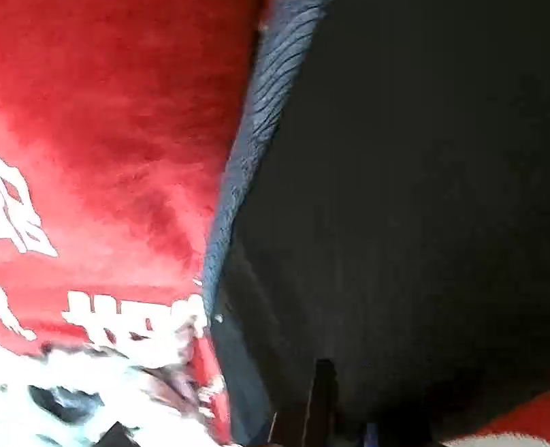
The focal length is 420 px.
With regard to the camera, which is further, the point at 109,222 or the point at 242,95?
the point at 109,222

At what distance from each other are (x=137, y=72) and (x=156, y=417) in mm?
826

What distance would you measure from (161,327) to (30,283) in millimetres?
308

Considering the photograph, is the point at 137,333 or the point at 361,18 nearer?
the point at 361,18

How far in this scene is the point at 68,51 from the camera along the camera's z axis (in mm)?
233

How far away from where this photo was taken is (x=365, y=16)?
14.3 centimetres

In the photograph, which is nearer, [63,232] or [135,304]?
[63,232]

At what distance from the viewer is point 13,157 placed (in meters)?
0.329

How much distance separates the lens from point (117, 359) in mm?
913

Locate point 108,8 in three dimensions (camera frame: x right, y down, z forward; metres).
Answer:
(-0.102, -0.126, 0.210)

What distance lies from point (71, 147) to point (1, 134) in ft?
0.250

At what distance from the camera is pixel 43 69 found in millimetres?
243

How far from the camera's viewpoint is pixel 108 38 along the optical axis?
22.8cm

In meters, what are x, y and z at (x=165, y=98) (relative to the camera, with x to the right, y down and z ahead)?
(-0.077, -0.086, 0.276)

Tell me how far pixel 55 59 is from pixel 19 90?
0.048 m

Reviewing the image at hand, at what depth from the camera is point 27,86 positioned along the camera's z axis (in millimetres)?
254

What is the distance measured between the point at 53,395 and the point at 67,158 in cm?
85.1

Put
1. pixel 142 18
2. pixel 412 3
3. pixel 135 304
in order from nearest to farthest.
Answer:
1. pixel 412 3
2. pixel 142 18
3. pixel 135 304

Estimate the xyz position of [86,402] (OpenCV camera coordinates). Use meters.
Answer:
(-0.484, 0.419, 0.898)

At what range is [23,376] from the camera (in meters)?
0.922

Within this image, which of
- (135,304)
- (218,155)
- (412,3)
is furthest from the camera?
(135,304)

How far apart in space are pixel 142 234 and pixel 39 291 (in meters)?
0.356

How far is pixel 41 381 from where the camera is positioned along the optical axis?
2.978 feet
